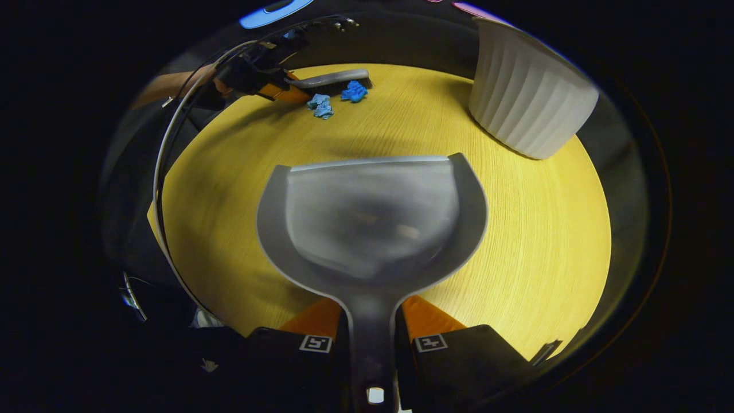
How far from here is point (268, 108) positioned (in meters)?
0.281

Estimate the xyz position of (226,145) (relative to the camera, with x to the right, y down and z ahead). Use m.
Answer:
(-0.272, -0.142, 0.250)

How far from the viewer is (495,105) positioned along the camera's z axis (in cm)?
15.3

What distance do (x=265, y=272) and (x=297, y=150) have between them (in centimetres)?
16.8

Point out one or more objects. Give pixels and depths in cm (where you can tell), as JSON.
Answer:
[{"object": "yellow wooden tabletop", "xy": [515, 229], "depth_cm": 14.0}, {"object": "blue wads", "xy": [324, 102], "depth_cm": 23.2}, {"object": "white cable", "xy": [157, 170]}, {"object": "dustpan", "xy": [373, 219], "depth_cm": 16.2}, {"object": "bin", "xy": [528, 98]}]

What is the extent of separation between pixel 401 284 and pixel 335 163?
0.144m

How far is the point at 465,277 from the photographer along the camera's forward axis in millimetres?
129

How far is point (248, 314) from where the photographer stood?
131mm

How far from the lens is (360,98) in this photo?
0.244 meters

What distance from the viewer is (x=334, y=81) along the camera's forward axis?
0.738 ft

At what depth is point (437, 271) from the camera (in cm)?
12.2

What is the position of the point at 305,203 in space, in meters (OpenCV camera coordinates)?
(-0.062, -0.008, 0.174)

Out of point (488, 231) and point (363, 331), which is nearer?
point (363, 331)

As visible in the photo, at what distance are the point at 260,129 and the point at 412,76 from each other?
0.335 meters

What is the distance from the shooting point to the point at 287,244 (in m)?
0.151

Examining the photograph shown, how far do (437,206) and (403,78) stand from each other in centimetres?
33.6

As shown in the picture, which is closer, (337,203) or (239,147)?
(337,203)
